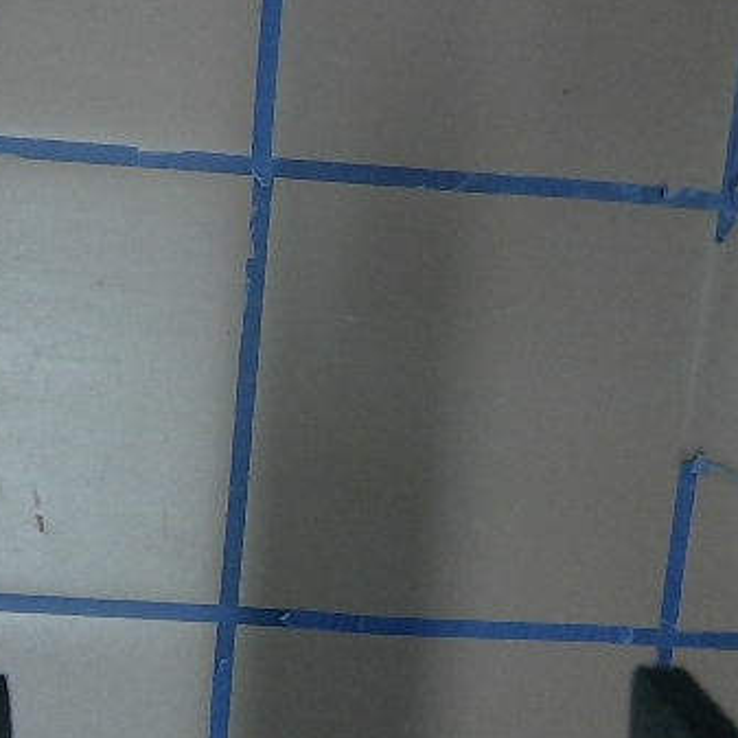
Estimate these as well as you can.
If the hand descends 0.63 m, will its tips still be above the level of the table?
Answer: Nope
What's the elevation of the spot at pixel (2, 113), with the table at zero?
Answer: It's 0.000 m up.
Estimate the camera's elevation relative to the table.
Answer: It's 0.519 m up.
